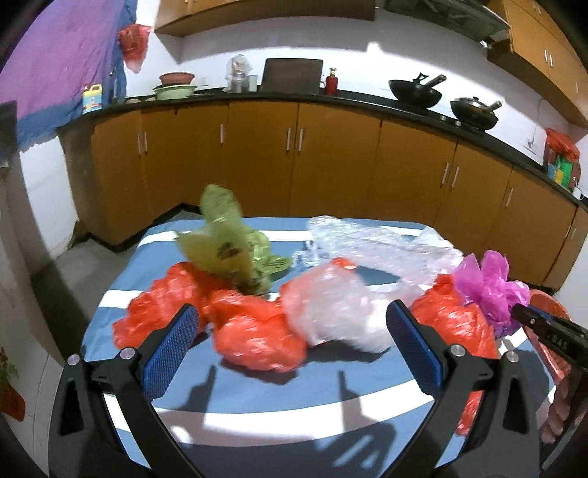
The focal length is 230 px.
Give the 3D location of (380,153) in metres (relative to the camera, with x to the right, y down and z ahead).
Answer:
(0.392, -0.386, 0.922)

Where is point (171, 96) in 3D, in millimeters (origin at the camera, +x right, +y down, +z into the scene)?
(-919, -1066, 1272)

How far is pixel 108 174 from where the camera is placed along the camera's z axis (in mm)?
792

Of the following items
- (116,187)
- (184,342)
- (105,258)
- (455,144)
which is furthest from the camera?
(105,258)

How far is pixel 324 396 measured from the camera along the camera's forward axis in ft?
0.491

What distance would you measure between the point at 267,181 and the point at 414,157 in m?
0.740

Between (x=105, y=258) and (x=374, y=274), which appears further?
(x=105, y=258)

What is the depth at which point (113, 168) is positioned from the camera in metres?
0.813

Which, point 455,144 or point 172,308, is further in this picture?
point 455,144

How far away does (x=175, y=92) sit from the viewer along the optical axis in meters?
1.263

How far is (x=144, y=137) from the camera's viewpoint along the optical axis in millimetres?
924

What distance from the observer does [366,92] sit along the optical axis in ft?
4.012

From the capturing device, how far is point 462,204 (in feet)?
2.934

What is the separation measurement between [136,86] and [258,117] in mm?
1185

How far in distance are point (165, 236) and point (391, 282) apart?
1.122 feet

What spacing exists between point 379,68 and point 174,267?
1627mm

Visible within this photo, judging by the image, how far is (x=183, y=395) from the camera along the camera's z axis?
5.26 inches
